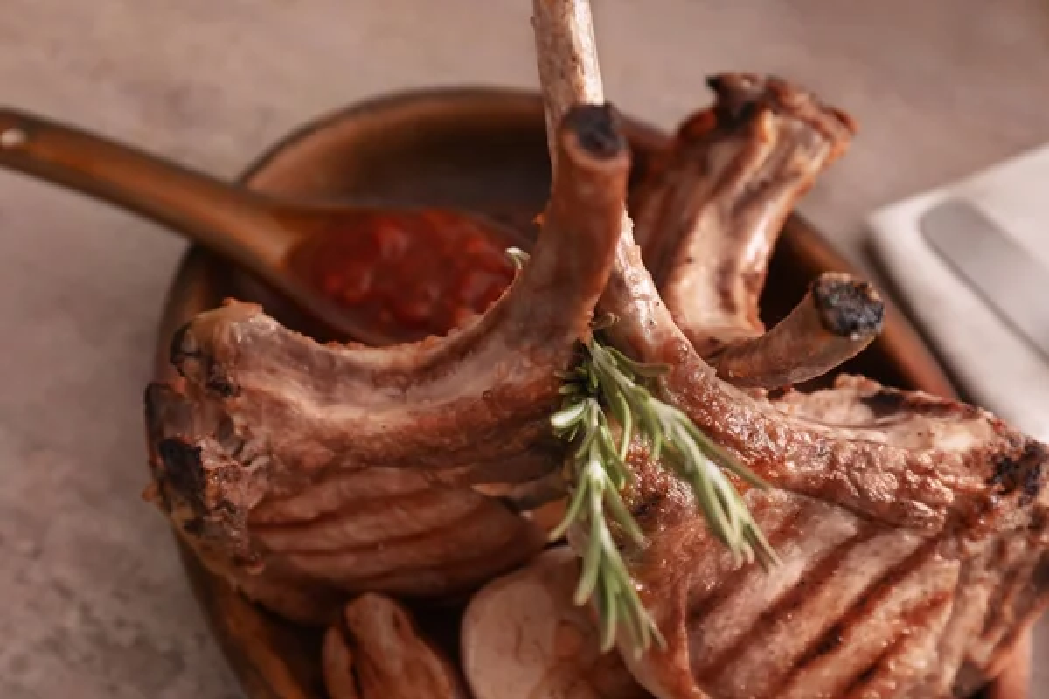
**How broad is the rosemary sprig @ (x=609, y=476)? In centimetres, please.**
3.3 centimetres

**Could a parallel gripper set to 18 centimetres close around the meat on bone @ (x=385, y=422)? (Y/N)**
Y

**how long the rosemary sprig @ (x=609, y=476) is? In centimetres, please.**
8.0 centimetres

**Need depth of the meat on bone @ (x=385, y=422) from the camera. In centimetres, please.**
36.9 centimetres

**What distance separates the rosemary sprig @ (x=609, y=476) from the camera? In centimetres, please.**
34.6 centimetres

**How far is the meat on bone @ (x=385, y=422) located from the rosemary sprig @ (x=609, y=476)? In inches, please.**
2.0 inches

